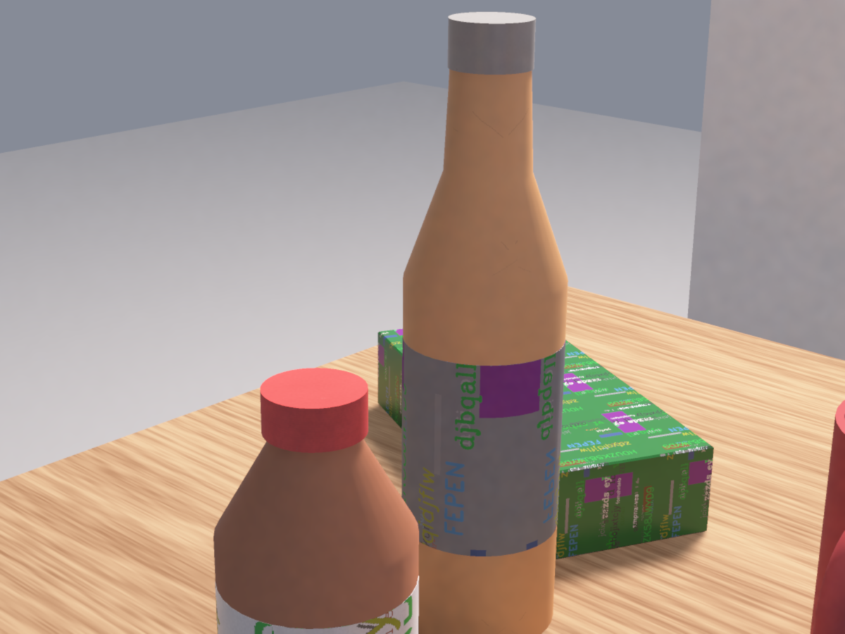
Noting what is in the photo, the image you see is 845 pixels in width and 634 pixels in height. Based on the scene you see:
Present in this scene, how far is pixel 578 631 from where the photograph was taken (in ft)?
1.795

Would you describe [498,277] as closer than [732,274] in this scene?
Yes

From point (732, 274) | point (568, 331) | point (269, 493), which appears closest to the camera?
point (269, 493)

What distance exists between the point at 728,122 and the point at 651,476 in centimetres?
52.6

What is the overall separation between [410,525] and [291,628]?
1.75 inches

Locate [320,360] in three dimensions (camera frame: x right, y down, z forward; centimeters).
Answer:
(-23.4, 10.0, 326.4)

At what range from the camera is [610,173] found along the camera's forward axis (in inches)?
197.71

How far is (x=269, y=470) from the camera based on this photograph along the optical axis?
1.284 feet

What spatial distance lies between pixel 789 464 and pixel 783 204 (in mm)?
402

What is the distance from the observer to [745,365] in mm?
817

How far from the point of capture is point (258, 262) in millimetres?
3979

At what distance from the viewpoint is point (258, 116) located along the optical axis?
5923 mm

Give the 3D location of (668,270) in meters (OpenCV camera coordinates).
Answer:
(0.685, -0.130, 3.946)

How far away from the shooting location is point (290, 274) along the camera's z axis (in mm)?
3877

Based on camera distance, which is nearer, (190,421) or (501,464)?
(501,464)

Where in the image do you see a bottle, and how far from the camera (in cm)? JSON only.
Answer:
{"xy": [485, 351], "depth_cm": 49.4}

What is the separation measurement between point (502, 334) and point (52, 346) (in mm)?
2976

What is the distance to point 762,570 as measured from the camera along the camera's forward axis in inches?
23.36
